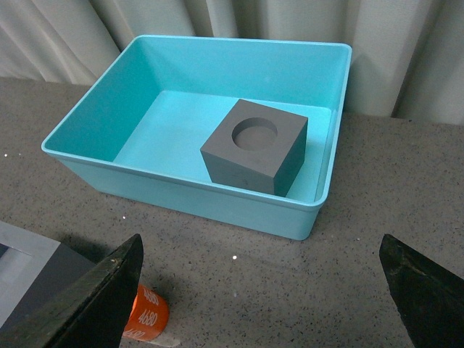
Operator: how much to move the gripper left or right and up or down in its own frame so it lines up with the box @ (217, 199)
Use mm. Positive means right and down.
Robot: [-24, 94]
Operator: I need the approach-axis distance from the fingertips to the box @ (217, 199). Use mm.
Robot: 165
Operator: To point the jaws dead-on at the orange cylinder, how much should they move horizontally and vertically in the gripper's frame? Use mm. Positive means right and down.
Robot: [-84, 162]
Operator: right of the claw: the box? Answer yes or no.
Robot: No.
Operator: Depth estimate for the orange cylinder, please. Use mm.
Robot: 251
